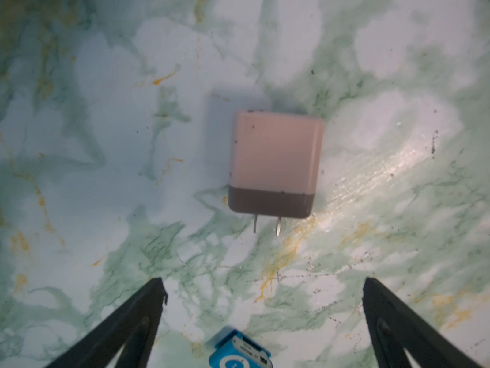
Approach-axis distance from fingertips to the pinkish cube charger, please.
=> Roughly 23 millimetres.
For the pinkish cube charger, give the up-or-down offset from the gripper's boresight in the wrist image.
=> 60 millimetres up.
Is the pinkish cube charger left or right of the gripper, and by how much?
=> 8 millimetres right.
